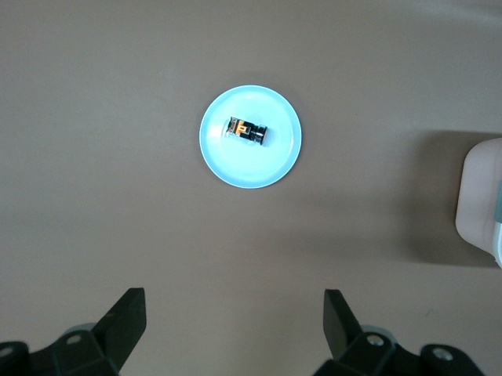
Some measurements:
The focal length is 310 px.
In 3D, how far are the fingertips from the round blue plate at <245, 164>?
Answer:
approximately 0.421 meters
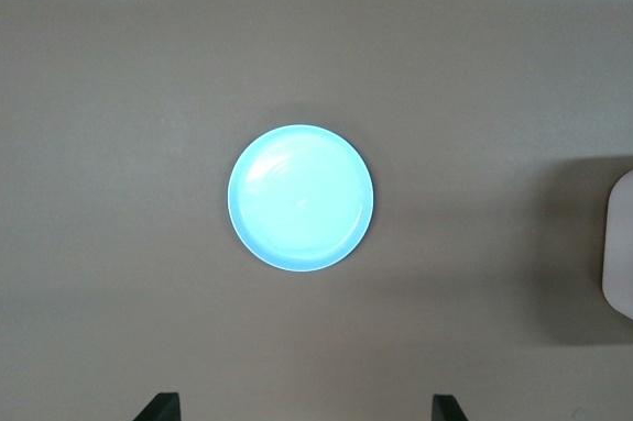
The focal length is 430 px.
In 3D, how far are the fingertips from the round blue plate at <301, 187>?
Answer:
approximately 0.417 meters
